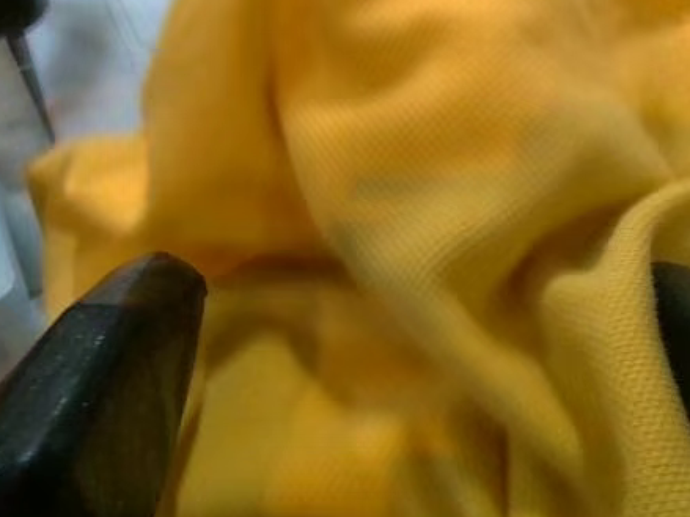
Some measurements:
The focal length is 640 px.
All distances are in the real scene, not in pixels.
Going straight from the spot at pixel 384,120 to the spot at pixel 506,516 covers 0.06 m.
Looking through the camera, the spot at pixel 384,120 is about 0.08 m away.
In camera coordinates, the spot at pixel 404,139 has a depth of 0.08 m.
Measured from the camera, the spot at pixel 132,277 is 0.08 m away.
Going straight from the spot at pixel 132,277 to the spot at pixel 403,282 covers 0.04 m.
A straight line from the spot at pixel 239,373 to the spot at pixel 311,146 would be 0.04 m long.
Looking at the spot at pixel 311,146 and the spot at pixel 239,373, the camera sits closer to the spot at pixel 311,146.
